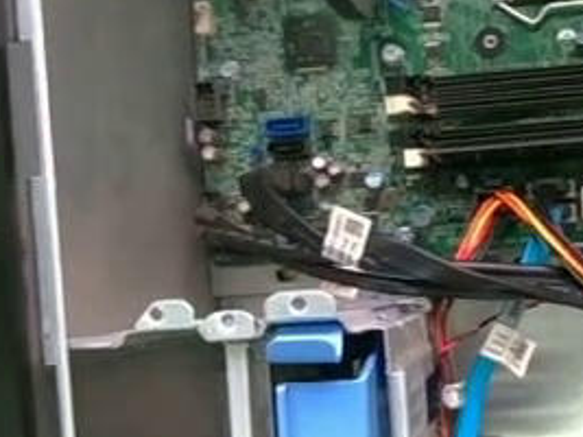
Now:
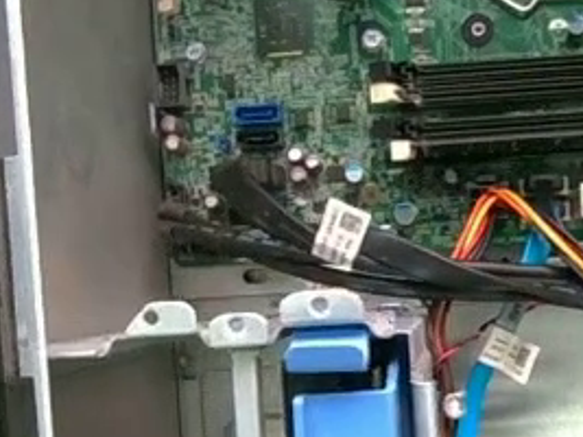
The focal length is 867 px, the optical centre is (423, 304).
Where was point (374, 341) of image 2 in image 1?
[347, 336]
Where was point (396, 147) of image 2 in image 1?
[408, 155]
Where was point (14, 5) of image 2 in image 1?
[39, 46]
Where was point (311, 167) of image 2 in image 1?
[333, 174]
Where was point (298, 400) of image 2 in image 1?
[281, 388]
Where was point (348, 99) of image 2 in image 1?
[369, 110]
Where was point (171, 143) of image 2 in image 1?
[207, 153]
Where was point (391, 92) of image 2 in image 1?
[405, 104]
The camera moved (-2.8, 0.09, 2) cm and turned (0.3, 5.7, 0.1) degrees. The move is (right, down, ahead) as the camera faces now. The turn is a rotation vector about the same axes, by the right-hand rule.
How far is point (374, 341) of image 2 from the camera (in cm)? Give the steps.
In image 1: (347, 336)
Lens distortion: small
Corrected for the turn = (347, 336) rotated by (-0.3, -5.7, -0.1) degrees = (259, 341)
Disparity in x = 259 - 374 = -115 px
Pixels from centre = 259 - 423 = -164 px
Depth = (focal length × move right - pixels from centre × move ahead) / disparity = (867 × (-2.8) - (-164) × 2) / (-115) = (-2427.6 - (-328)) / (-115) = -2099.6 / (-115) = 18.3 cm
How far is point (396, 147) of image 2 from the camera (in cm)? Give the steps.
In image 1: (408, 155)
Lens distortion: small
Corrected for the turn = (408, 155) rotated by (-0.3, -5.7, -0.1) degrees = (321, 159)
Disparity in x = 321 - 396 = -75 px
Pixels from centre = 321 - 423 = -102 px
Depth = (focal length × move right - pixels from centre × move ahead) / disparity = (867 × (-2.8) - (-102) × 2) / (-75) = (-2427.6 - (-204)) / (-75) = -2223.6 / (-75) = 29.6 cm
